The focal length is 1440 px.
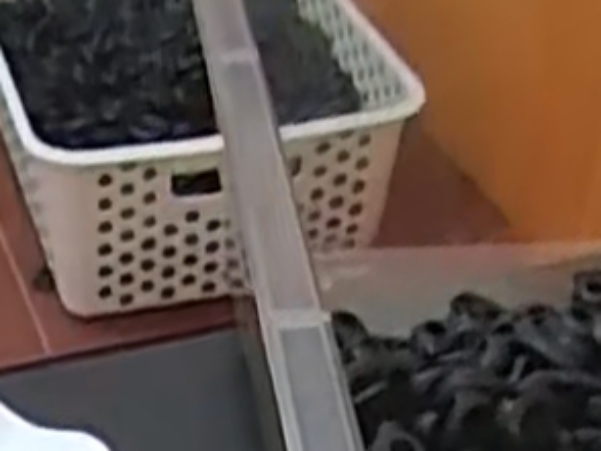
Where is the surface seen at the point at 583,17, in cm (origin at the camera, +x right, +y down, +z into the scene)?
(18.1, -13.3, 95.4)

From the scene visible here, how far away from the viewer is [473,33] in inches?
37.95

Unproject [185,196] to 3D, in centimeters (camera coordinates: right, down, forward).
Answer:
(-5.9, -1.5, 73.1)

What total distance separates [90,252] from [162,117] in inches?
3.70

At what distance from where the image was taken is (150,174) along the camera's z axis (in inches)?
28.09

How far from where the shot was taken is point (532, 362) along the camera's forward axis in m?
0.356

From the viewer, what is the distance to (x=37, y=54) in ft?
2.954

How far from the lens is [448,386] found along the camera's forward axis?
341mm

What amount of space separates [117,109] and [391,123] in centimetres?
16.4

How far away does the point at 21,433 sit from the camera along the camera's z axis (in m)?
0.360

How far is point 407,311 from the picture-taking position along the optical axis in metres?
0.435

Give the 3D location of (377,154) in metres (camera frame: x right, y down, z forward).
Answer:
(0.040, -0.037, 0.760)

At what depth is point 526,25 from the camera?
3.142 ft

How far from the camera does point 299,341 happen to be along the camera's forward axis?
0.670 feet

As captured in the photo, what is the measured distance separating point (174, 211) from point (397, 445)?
1.407ft
